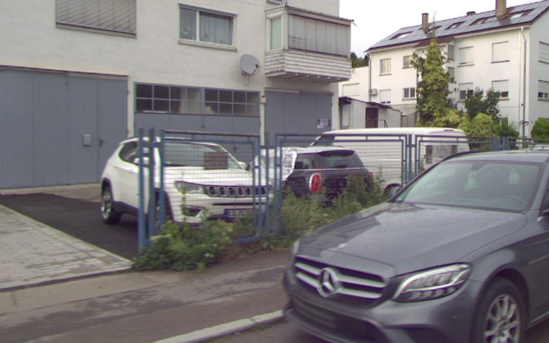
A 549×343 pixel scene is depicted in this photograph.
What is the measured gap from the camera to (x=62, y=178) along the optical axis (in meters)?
16.6

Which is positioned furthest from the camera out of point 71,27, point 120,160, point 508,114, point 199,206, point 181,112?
point 508,114

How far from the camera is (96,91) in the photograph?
17.0m

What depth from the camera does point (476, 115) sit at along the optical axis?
32.4 metres

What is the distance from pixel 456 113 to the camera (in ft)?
114

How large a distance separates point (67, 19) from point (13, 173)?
4797mm

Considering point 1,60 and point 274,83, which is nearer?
point 1,60

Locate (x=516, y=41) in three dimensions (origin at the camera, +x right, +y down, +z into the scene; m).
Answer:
(17.74, -9.16, 35.10)

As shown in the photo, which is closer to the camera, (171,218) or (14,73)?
(171,218)

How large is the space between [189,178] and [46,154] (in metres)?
10.5

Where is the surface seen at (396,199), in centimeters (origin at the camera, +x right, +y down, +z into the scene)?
(119, 27, 485)

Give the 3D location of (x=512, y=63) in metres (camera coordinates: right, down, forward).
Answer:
(17.60, -7.64, 35.45)

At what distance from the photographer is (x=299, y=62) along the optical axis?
20.2m

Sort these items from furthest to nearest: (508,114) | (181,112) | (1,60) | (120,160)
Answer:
1. (508,114)
2. (181,112)
3. (1,60)
4. (120,160)

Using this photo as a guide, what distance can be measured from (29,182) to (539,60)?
3364 cm

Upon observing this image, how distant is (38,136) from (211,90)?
9.18 metres

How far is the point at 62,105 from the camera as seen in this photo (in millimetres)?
16420

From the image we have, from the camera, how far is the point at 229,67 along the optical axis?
19.8 m

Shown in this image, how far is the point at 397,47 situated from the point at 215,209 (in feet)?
133

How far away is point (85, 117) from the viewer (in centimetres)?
1682

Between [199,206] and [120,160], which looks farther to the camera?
[120,160]

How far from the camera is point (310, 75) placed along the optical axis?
21349 mm

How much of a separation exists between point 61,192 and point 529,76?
3193 centimetres
